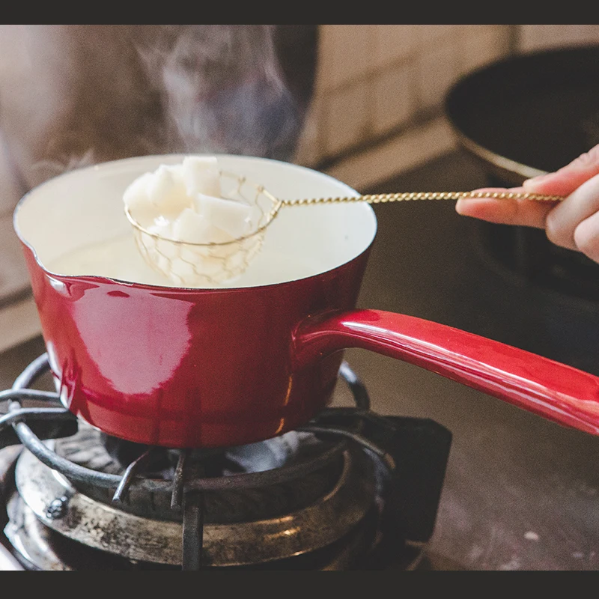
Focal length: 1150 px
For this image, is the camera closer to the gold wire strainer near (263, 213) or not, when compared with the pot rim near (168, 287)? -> No.
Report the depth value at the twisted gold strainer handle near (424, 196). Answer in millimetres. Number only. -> 517
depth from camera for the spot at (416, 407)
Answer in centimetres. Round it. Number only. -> 62
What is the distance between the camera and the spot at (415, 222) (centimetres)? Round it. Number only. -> 83
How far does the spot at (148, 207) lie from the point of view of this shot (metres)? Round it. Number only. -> 0.52
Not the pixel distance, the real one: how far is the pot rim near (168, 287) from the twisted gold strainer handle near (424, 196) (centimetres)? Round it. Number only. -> 13
